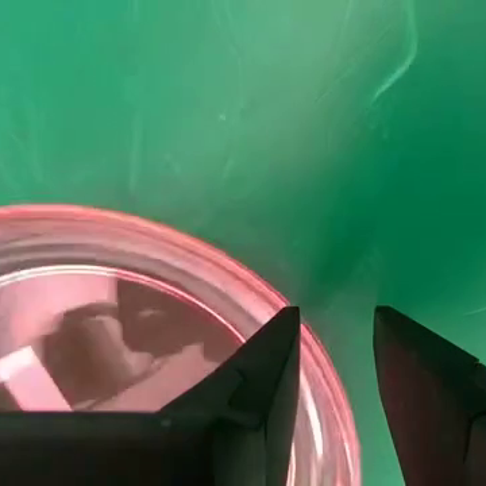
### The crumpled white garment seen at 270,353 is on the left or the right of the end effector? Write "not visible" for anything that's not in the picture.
not visible

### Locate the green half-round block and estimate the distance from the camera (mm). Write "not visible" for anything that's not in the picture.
not visible

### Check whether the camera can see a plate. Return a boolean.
true

